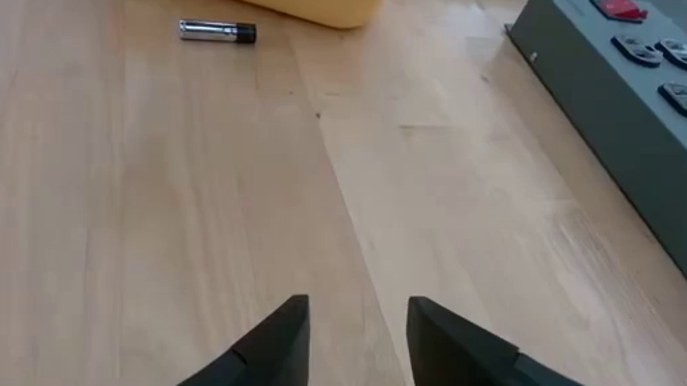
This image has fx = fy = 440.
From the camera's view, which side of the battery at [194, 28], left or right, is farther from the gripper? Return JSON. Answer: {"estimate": "left"}
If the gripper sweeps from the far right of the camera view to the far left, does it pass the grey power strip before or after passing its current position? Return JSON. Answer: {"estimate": "before"}
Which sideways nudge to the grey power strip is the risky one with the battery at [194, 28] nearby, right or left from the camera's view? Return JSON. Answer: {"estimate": "left"}
